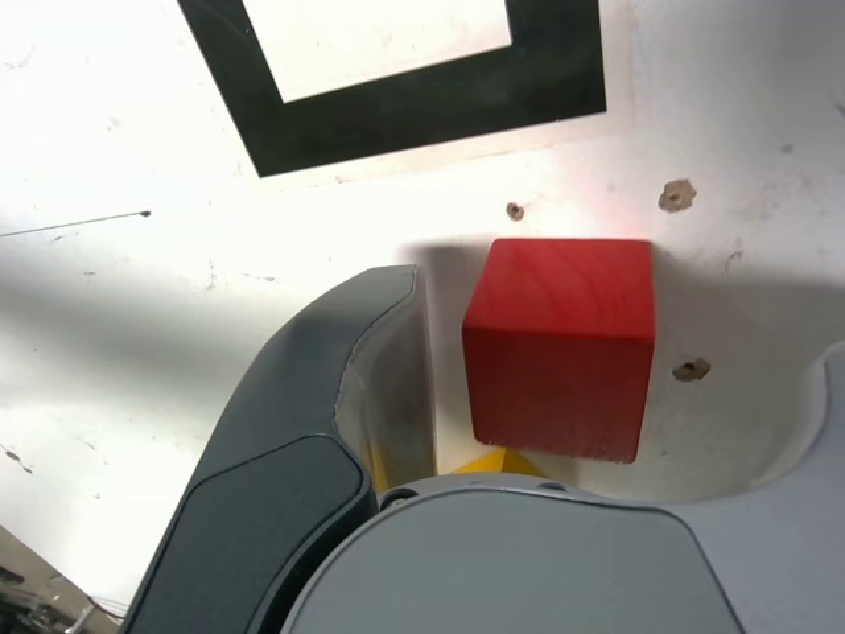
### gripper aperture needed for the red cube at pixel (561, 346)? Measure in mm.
38 mm

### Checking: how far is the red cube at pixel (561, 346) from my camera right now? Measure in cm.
10.6 cm

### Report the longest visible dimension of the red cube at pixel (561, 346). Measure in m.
0.054 m

